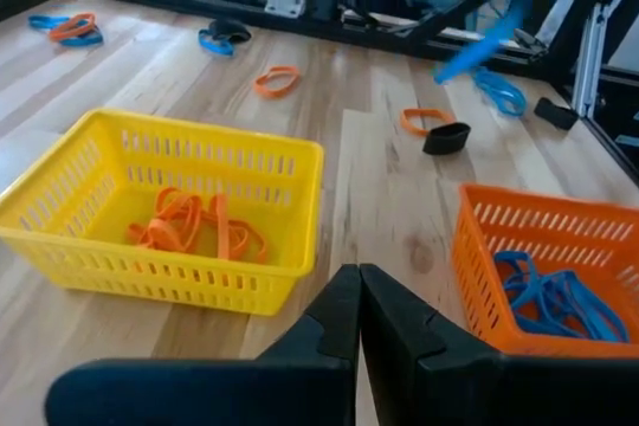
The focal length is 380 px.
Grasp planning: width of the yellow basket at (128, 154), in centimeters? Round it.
about 15 cm
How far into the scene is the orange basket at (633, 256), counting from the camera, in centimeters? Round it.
about 27 cm
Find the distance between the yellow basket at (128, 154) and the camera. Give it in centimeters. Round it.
about 26 cm
